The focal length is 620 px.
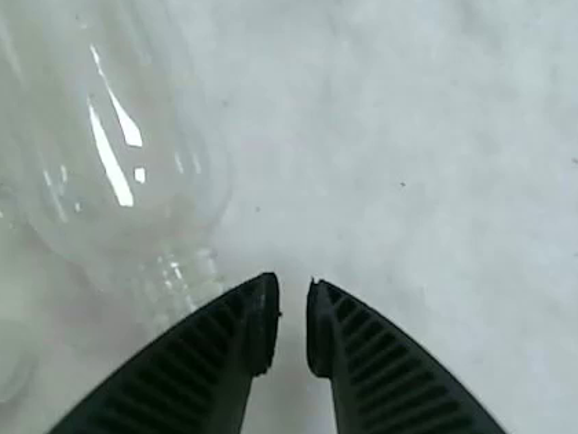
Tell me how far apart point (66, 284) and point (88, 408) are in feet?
0.28

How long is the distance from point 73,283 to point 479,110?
12.2cm

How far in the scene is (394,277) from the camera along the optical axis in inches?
6.70

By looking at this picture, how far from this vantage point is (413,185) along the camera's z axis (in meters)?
0.17

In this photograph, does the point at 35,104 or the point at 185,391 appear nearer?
the point at 185,391

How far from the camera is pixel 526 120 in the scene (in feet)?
0.56

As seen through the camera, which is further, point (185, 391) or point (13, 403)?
point (13, 403)

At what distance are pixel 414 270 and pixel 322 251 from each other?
0.03 metres

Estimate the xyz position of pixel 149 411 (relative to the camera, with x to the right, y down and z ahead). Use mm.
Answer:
(-21, 29, 96)

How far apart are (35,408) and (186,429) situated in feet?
0.30

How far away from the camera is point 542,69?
172 millimetres

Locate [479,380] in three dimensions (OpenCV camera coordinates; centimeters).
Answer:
(5.1, 4.4, 16.4)

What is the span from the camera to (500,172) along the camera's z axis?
0.560 feet

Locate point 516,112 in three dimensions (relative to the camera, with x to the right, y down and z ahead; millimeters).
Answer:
(64, -29, 172)

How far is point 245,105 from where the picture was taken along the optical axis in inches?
7.12

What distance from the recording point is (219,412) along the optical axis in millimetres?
102

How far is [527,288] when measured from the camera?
6.54 inches

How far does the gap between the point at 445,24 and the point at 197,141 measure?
78mm

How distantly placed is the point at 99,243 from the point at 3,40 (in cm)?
6.2

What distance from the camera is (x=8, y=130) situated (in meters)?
0.17

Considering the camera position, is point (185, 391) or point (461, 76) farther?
point (461, 76)
